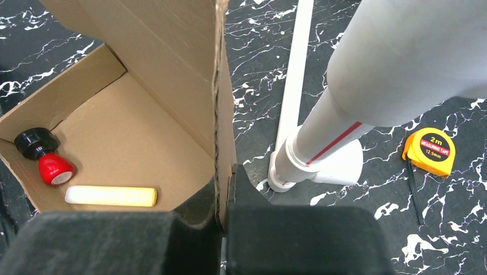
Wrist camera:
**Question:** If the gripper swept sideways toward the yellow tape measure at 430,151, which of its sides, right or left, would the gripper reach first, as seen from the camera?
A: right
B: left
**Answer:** B: left

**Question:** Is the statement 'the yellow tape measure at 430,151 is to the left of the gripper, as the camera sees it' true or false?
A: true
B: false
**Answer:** B: false

